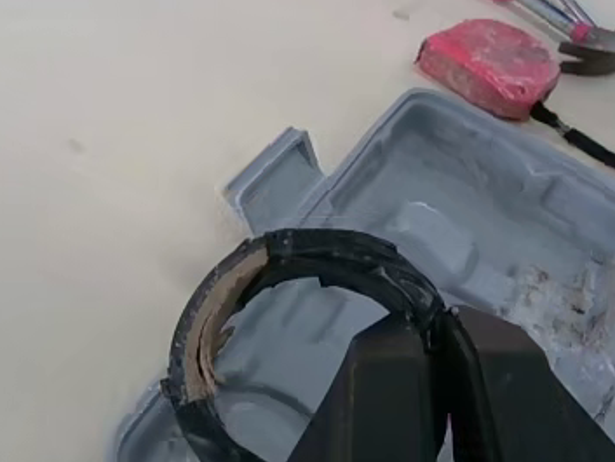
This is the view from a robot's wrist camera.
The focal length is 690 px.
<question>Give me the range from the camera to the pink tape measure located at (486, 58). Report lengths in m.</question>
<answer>0.299</answer>
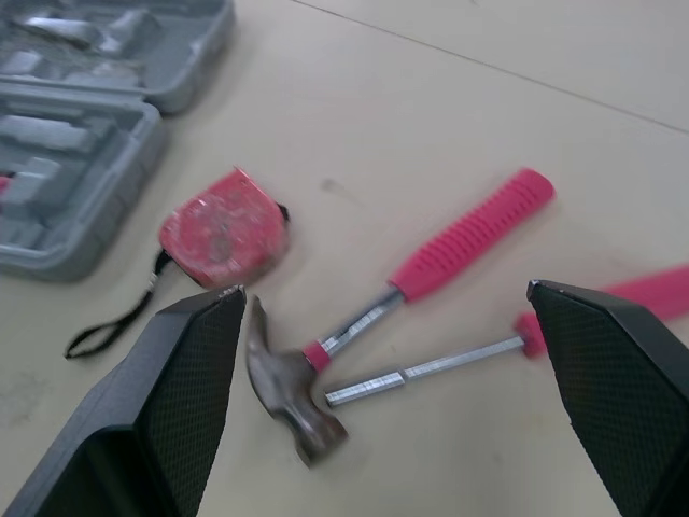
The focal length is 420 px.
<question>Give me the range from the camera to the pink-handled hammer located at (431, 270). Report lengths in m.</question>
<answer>0.196</answer>
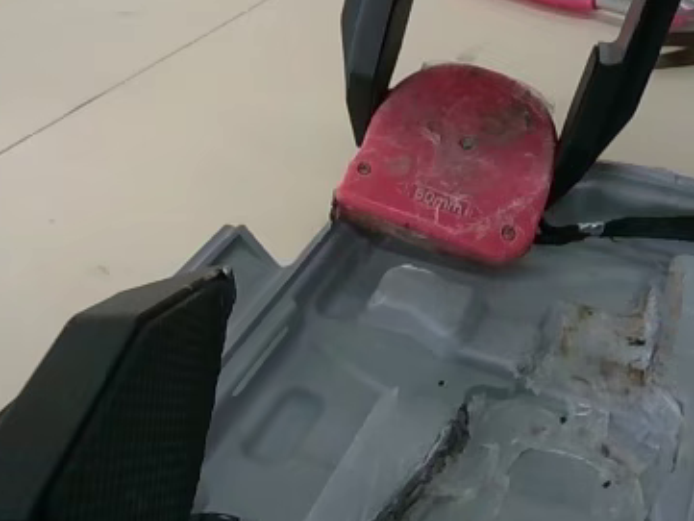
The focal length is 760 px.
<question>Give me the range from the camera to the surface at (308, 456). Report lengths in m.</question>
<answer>0.175</answer>
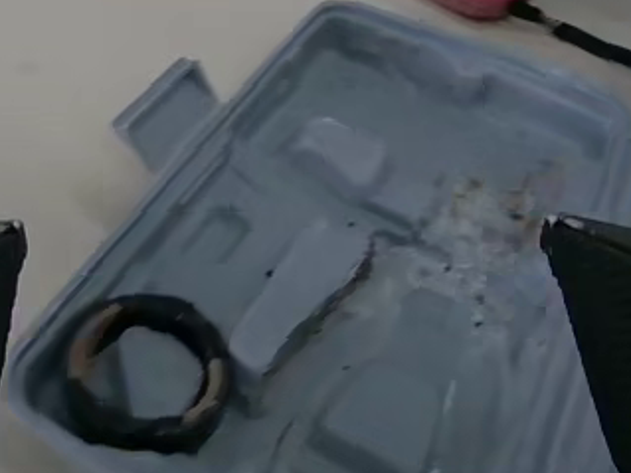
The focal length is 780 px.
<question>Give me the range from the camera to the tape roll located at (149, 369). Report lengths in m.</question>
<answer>0.188</answer>
